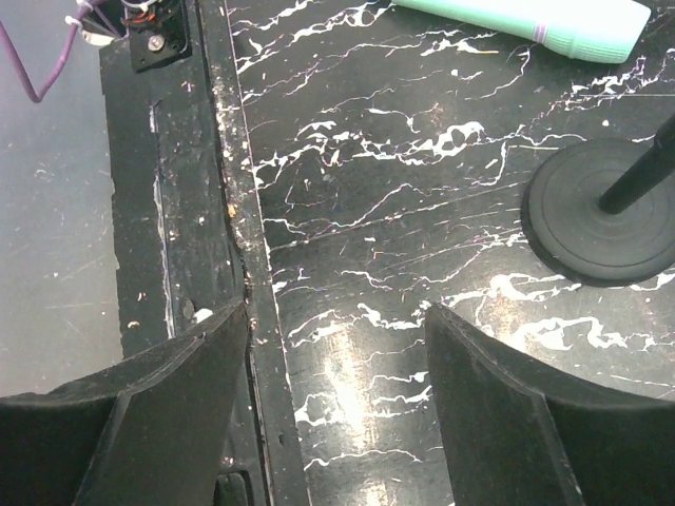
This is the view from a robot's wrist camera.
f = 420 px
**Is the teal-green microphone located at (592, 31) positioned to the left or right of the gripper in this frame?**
The answer is right.

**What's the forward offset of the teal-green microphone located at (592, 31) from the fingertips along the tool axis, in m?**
I'd say 0.236 m.

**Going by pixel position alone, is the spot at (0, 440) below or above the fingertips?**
The spot at (0, 440) appears below the fingertips in the 2D image.

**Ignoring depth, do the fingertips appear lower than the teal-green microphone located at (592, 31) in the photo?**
Yes.

